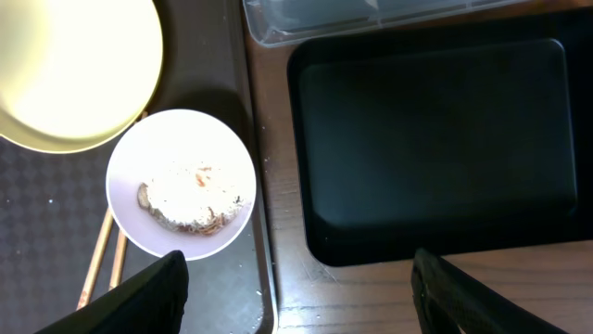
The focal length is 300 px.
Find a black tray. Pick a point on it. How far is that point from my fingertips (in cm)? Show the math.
Where the fingertips would meet: at (293, 276), depth ≈ 9.5 cm
Black tray: at (435, 148), depth ≈ 28.2 cm
Forward = object depth - fingertip depth = 28.2 - 9.5 = 18.7 cm
Right of the fingertips ≈ 13.3 cm
Down from the fingertips ≈ -5.1 cm
Distance = sqrt(forward^2 + right^2 + down^2) = sqrt(18.7^2 + 13.3^2 + (-5.1)^2) = 23.5 cm
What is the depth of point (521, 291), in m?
0.29
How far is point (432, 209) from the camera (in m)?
0.28
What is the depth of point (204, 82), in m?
0.28
